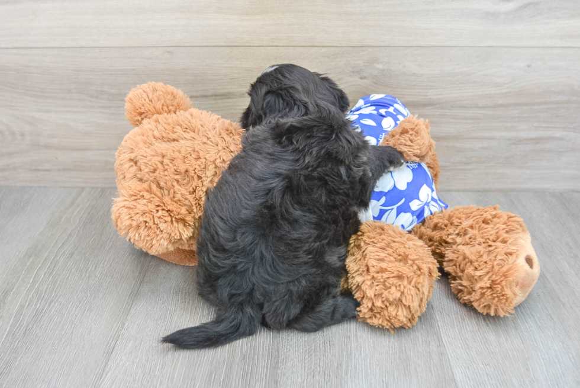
the black puppy @ 286,211 / the brown teddy bear @ 375,251 distance (inches): 3.9
depth of the black puppy @ 286,211 (inches): 18.7
farthest of point 479,191 and point 417,217: point 479,191
the brown teddy bear @ 375,251 depth (inches): 19.8
nearer the camera, point 289,80 or point 370,114: point 289,80
